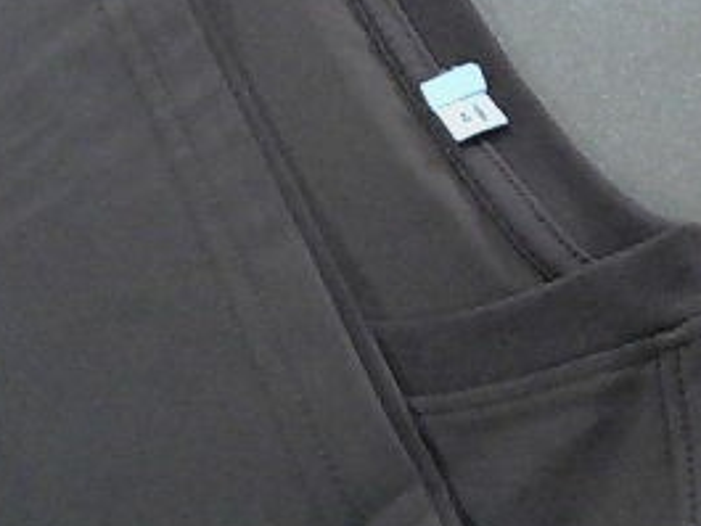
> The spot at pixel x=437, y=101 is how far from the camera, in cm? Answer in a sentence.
Judging by eye, the spot at pixel x=437, y=101 is 26.4 centimetres from the camera.
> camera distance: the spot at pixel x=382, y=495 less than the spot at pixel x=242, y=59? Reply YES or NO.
YES
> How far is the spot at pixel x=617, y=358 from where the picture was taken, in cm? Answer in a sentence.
From where the picture was taken, the spot at pixel x=617, y=358 is about 22.6 centimetres away.
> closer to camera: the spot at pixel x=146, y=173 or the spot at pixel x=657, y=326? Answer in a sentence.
The nearer to the camera, of the spot at pixel x=146, y=173 and the spot at pixel x=657, y=326, is the spot at pixel x=657, y=326.
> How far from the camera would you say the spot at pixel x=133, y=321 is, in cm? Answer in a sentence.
The camera's distance to the spot at pixel x=133, y=321 comes out to 27.0 centimetres.
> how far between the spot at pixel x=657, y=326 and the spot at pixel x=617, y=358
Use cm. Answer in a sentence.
The real-world distance between the spot at pixel x=657, y=326 and the spot at pixel x=617, y=358 is approximately 1.0 centimetres.
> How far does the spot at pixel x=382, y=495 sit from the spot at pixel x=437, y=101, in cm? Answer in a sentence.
The 3D distance between the spot at pixel x=437, y=101 and the spot at pixel x=382, y=495 comes to 8.6 centimetres.
